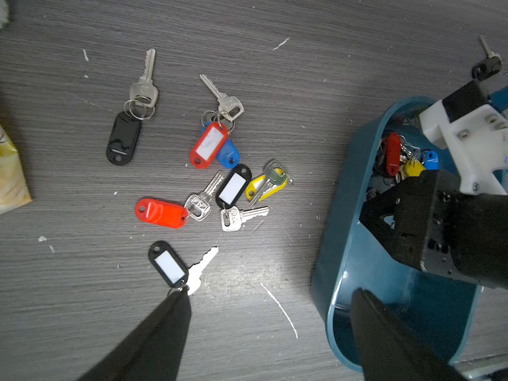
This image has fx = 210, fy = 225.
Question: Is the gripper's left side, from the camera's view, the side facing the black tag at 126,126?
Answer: yes

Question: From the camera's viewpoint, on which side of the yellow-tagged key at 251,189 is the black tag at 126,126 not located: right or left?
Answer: right

